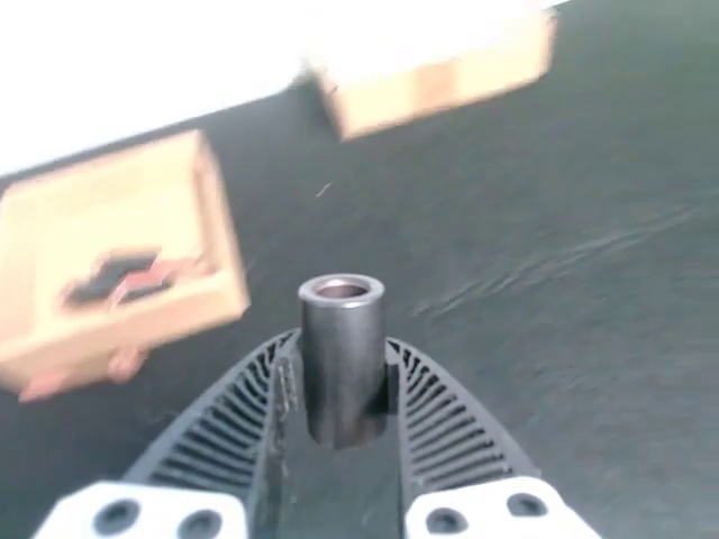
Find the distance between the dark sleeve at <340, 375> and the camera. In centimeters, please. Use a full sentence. From the viewpoint of this photo, the dark sleeve at <340, 375> is 11.2 cm away.
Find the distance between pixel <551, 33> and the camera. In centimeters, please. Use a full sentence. From the viewpoint of this photo, pixel <551, 33> is 48.1 cm away.
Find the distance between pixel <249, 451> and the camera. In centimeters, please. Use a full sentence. From the viewpoint of this photo, pixel <249, 451> is 8.7 cm away.
